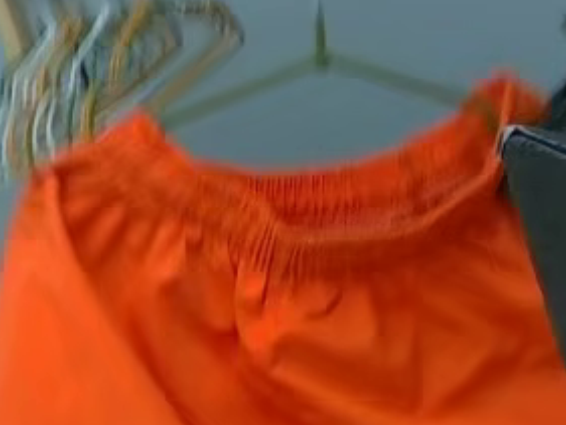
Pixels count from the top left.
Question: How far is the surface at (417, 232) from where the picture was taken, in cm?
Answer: 31.6

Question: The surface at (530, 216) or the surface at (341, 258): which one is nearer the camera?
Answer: surface at (530, 216)

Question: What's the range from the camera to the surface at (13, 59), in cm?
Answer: 68.1

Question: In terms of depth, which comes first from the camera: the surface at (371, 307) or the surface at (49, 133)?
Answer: surface at (371, 307)

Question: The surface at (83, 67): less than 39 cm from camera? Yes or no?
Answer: no

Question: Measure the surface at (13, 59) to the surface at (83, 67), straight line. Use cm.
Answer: 7.3

